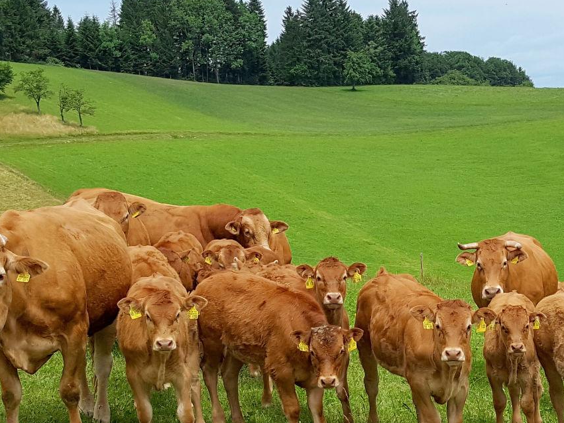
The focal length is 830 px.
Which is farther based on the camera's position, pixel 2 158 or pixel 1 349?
pixel 2 158

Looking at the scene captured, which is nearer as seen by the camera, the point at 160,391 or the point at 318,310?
the point at 318,310

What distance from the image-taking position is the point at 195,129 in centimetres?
7488

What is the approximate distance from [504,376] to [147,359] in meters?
4.36

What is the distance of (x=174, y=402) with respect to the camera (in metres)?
11.6

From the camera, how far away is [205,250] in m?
14.6

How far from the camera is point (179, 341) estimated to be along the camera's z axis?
932 centimetres

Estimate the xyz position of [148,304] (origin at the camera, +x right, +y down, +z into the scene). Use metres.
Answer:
(-1.41, 1.01, 9.33)

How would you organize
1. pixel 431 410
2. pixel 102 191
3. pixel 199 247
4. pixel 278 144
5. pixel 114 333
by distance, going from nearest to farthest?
pixel 431 410 → pixel 114 333 → pixel 199 247 → pixel 102 191 → pixel 278 144

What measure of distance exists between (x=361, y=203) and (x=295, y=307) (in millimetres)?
38858

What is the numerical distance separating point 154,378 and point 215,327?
1.23 meters

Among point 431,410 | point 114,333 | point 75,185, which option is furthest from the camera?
point 75,185

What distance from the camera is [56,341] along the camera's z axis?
9829 millimetres

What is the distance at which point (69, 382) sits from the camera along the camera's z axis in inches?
378

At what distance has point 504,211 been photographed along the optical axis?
48.4 metres

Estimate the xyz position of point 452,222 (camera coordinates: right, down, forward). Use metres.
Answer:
(9.40, 0.59, 45.05)

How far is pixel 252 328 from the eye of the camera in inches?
400

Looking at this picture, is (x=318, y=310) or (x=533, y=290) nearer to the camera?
(x=318, y=310)

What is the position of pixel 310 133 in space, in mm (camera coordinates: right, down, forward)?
(2771, -7087, 77363)

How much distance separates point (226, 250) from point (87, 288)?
424cm

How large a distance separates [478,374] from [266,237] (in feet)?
21.9

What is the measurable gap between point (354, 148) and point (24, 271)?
58804 millimetres

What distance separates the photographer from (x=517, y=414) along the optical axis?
1061cm
